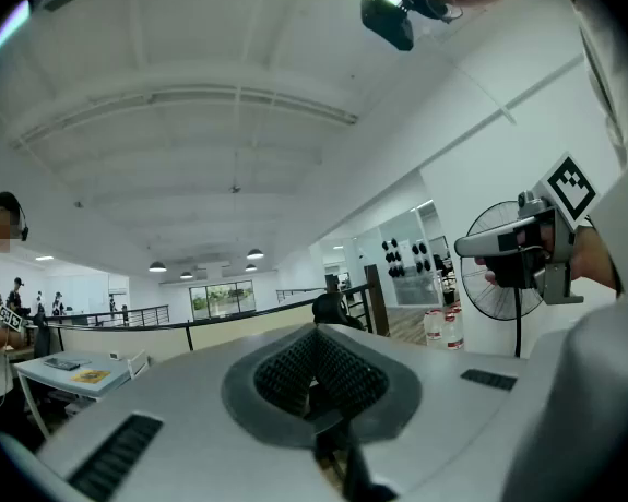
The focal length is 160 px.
> Which has more distance from the camera: the point at [253, 227] or the point at [265, 160]? Format: JSON
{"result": "point at [253, 227]"}
> So which is further, the point at [457, 299] or the point at [335, 144]? Format: JSON
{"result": "point at [457, 299]"}
> Is the separation between the point at [233, 203] and the camera under 180 centimetres? Format: JSON
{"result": false}
> If I'm looking through this camera, how far away is the point at [414, 286] (centimeters)? No need to be exact. Format: JSON
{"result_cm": 372}
> Compute the norm of the vector from the point at [414, 286] to the point at [457, 299]. Answer in centimeters. No need to be exact. Format: JSON
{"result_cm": 106}
> Guess how far the point at [440, 160] is from the lens. Answer in centimeters. No need to be exact. Format: JSON
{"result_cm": 131}
> If you measured straight from the point at [335, 144] to the point at [440, 160] with a ruler, what would you get (centimeters)? No need to be exact. Format: JSON
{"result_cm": 186}
